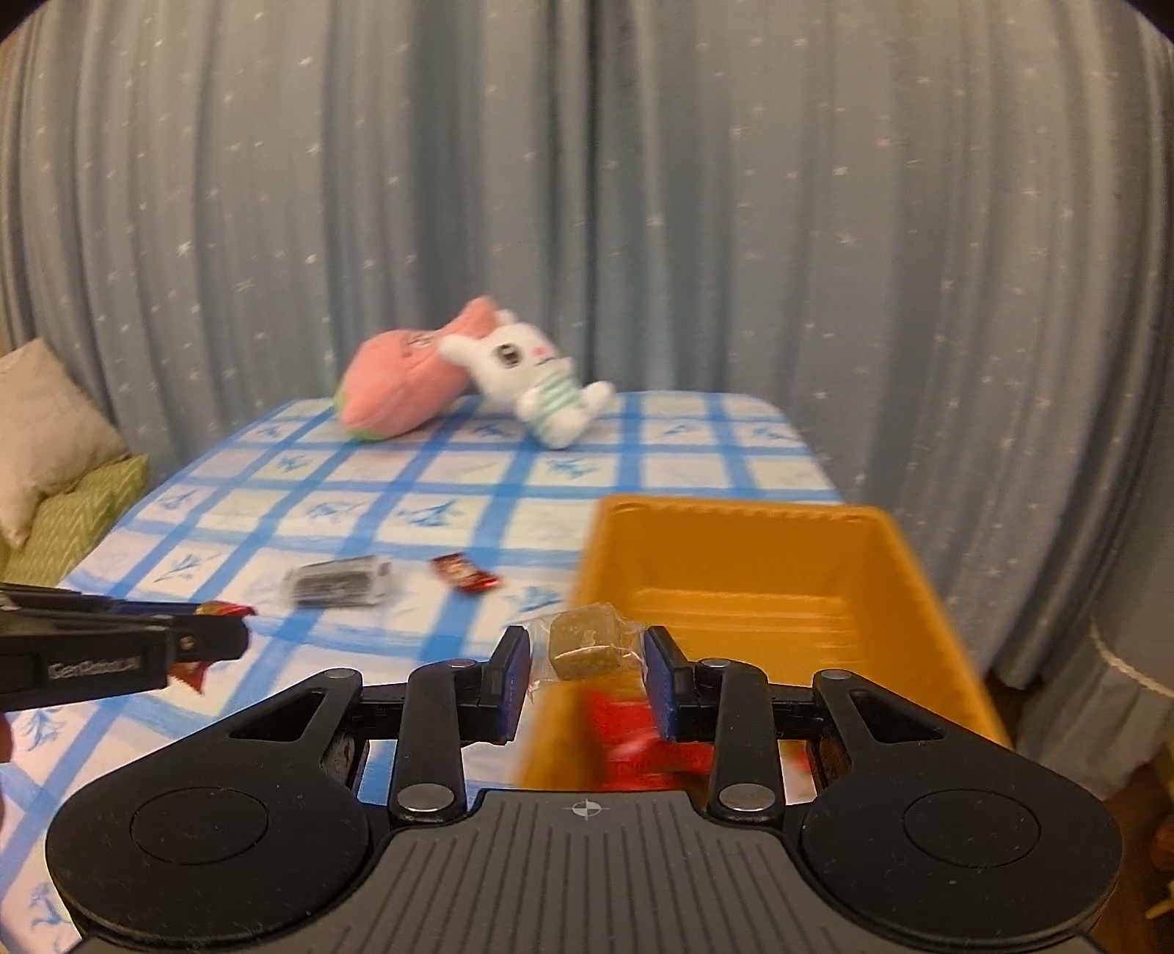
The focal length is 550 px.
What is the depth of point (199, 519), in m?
0.49
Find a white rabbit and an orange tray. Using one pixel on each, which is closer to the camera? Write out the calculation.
White rabbit: at (515, 365), depth ≈ 56.5 cm
Orange tray: at (797, 591), depth ≈ 37.5 cm
Compare the depths: 37.5 < 56.5
Closer: orange tray
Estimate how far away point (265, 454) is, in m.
0.63
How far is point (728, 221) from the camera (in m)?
0.73
